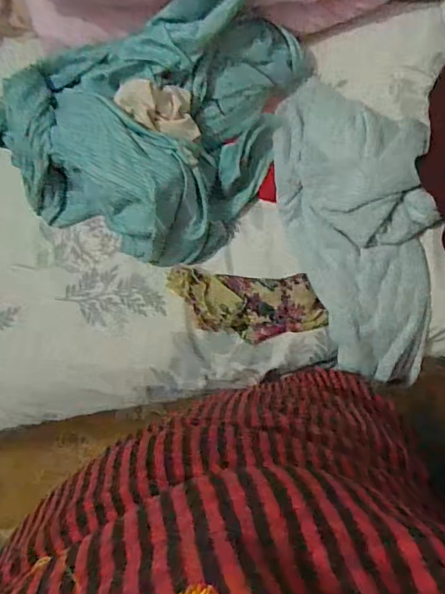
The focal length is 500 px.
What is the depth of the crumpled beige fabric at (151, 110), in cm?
64.9
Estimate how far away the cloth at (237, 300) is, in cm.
72.3
